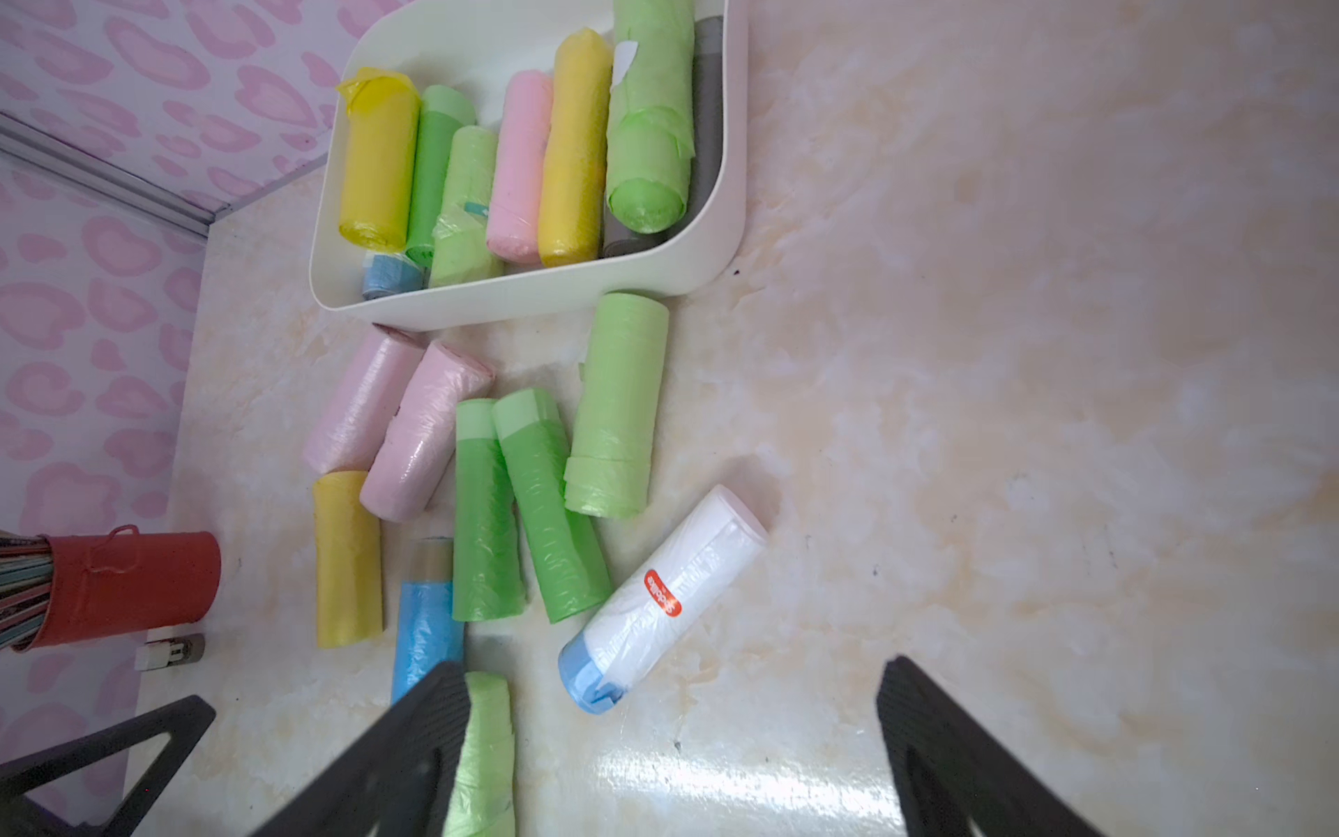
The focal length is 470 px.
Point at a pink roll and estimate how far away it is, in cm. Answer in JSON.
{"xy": [346, 437], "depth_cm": 39.5}
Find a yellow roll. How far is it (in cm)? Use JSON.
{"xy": [346, 524], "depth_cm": 38.5}
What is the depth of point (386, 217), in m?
0.382
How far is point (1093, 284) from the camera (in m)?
0.247
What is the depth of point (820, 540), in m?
0.277
